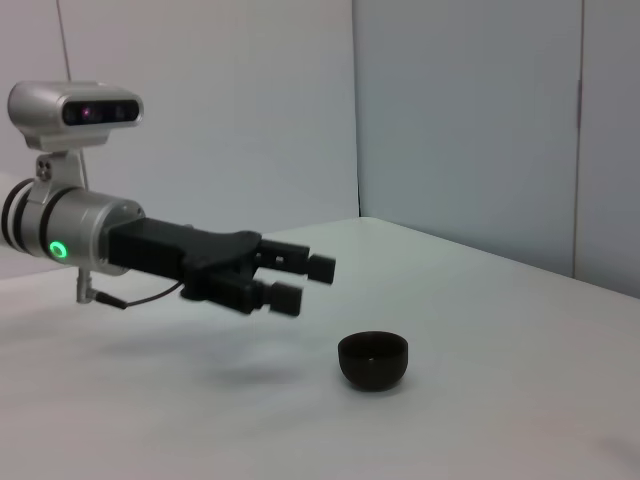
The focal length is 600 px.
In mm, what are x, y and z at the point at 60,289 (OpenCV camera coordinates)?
(-305, 55, 699)

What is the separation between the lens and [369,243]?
823 mm

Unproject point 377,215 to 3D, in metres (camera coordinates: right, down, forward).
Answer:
(0.080, -0.041, 0.952)

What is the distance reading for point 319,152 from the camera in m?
0.919

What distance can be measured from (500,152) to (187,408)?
1.563 feet

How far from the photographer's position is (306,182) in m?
0.920

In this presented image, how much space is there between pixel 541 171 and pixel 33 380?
1.771ft

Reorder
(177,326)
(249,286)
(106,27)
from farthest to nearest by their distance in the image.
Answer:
1. (106,27)
2. (177,326)
3. (249,286)

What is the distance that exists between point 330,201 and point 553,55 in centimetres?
41.1

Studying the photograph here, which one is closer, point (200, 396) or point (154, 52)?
point (200, 396)

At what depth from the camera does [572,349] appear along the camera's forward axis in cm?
48.1

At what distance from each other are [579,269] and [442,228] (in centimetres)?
21.3

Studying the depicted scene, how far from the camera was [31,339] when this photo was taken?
0.560 meters

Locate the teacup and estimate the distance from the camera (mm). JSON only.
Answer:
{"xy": [373, 358], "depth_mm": 454}

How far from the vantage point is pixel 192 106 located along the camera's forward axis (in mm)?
812

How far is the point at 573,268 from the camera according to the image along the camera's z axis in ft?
2.186

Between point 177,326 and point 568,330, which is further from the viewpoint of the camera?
point 177,326

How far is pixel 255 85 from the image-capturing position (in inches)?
33.35
